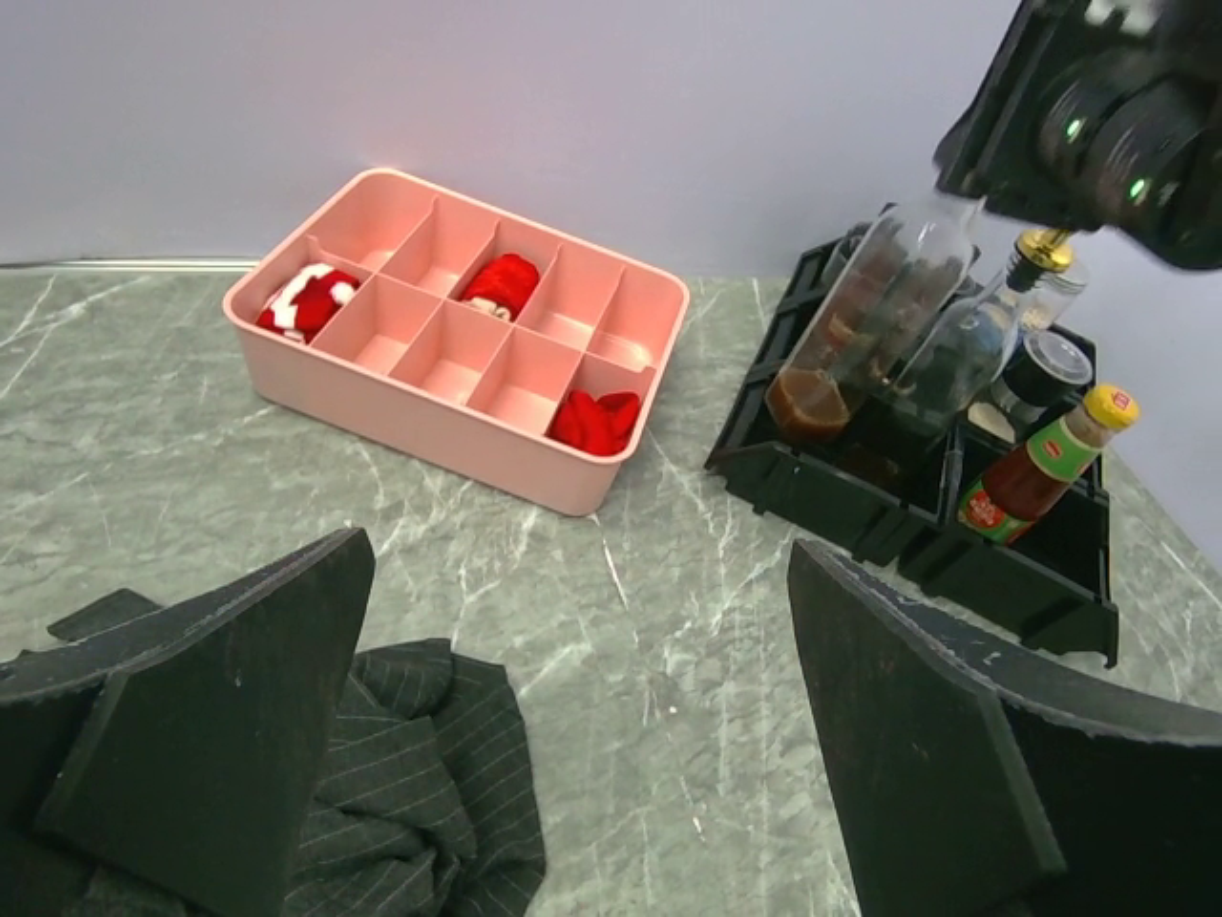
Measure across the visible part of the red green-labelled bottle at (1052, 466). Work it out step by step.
Physical size: about 4.3 cm
Endpoints: (1027, 440), (1071, 485)
Size in pixels = sqrt((1071 - 1027)^2 + (485 - 440)^2) = 63 px
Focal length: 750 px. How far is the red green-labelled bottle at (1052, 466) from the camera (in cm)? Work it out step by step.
Distance from the camera = focal length * physical size / size in pixels = 750 * 4.3 / 63 = 51.2 cm
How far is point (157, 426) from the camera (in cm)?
53.6
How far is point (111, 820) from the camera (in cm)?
7.2
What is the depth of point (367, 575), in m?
0.149
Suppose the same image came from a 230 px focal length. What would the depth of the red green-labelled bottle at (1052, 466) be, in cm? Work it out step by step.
Distance from the camera = focal length * physical size / size in pixels = 230 * 4.3 / 63 = 15.7 cm
